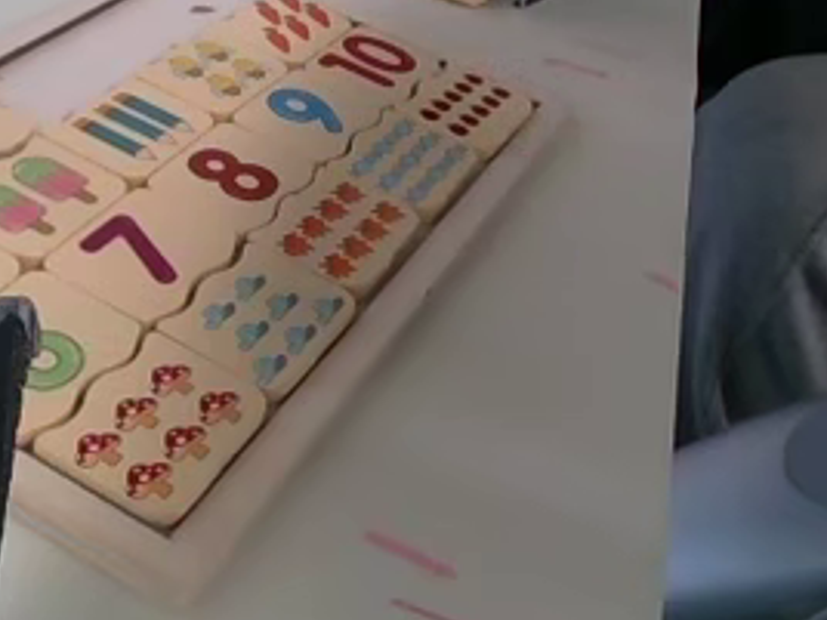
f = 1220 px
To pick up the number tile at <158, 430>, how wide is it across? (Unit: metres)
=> around 0.028 m
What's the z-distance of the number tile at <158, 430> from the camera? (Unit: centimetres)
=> around 20.8 cm
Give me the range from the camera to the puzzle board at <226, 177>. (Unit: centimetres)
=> around 27.0 cm
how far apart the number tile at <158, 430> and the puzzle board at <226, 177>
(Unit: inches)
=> around 3.0 in
